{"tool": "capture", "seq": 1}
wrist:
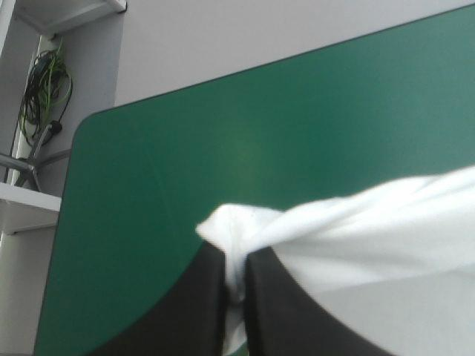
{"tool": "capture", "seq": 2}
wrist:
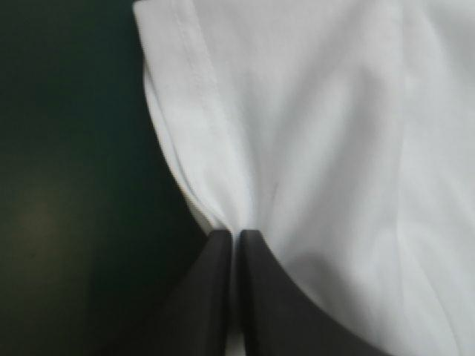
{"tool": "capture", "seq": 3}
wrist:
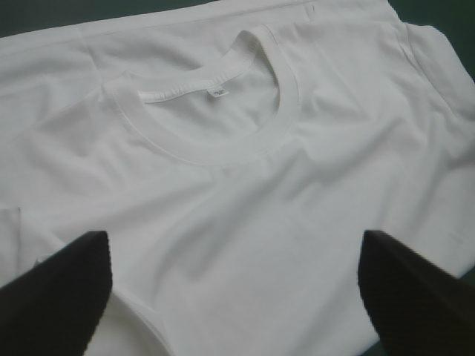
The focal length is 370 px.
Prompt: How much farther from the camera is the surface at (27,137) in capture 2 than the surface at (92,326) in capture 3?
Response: 0.8 inches

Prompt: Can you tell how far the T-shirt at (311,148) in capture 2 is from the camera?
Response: 5.3 inches

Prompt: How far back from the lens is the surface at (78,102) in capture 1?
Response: 70.2 inches

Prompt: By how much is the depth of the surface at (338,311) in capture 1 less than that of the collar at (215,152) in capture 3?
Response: 2.2 inches

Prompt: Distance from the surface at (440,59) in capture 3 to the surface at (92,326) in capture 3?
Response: 19.0 inches

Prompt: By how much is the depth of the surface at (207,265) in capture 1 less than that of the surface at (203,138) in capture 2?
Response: 1.5 inches

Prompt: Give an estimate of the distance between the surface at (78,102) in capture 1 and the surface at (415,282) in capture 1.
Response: 71.0 inches

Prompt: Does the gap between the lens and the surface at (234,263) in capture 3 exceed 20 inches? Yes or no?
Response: no

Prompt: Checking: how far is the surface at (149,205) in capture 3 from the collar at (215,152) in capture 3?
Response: 3.0 inches

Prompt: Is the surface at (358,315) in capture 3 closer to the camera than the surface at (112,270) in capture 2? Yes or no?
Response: no

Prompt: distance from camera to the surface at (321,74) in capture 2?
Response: 5.5 inches

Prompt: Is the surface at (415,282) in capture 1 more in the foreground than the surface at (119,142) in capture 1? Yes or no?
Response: yes

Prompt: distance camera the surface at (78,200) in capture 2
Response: 5.1 inches

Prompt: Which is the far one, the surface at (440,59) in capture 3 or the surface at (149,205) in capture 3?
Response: the surface at (440,59) in capture 3

